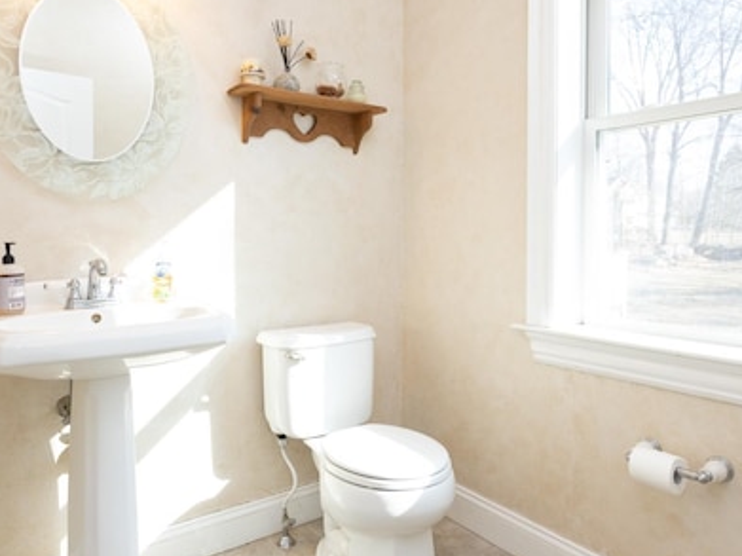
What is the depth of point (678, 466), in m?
1.443
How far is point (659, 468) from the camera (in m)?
1.483
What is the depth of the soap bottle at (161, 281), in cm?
181.1
